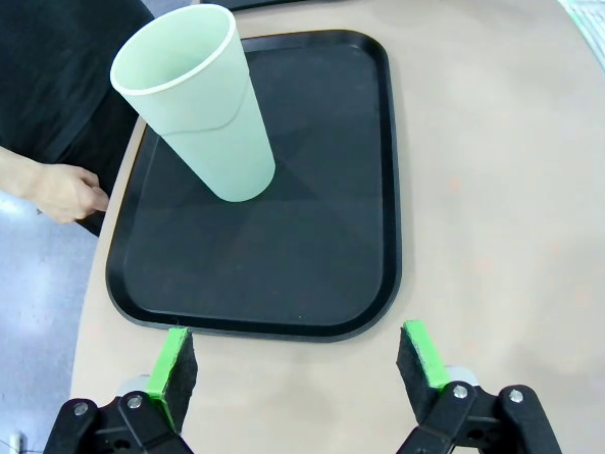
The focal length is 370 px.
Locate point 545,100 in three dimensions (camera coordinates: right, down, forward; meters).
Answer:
(0.270, -0.141, 0.332)

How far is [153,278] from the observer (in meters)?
0.319

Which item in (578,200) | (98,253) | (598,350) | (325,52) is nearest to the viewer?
(598,350)

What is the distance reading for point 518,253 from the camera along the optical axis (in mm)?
277

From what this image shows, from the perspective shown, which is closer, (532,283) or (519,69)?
(532,283)

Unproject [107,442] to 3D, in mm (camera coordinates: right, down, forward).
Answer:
(-55, 61, 82)

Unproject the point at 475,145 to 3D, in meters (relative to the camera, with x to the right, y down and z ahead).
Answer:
(0.167, -0.079, 0.323)

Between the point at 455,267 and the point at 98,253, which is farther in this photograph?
the point at 98,253

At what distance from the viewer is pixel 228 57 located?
0.654 ft

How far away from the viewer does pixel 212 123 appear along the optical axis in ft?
0.751

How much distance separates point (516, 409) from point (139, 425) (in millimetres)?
100

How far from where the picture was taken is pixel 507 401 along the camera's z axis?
3.21 inches

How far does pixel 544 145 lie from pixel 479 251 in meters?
0.144

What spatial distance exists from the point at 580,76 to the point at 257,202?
0.421 metres

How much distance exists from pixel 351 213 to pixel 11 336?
1854 millimetres

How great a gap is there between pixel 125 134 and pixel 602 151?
2.163ft

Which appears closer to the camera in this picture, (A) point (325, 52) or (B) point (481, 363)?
(B) point (481, 363)

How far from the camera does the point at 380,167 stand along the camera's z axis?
32.6cm

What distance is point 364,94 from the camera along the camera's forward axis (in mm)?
363

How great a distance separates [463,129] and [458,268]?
143mm

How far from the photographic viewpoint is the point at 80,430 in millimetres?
75

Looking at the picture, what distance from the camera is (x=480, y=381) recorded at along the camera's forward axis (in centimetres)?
24.3

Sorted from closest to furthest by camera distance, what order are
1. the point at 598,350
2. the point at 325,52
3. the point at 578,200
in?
the point at 598,350, the point at 578,200, the point at 325,52
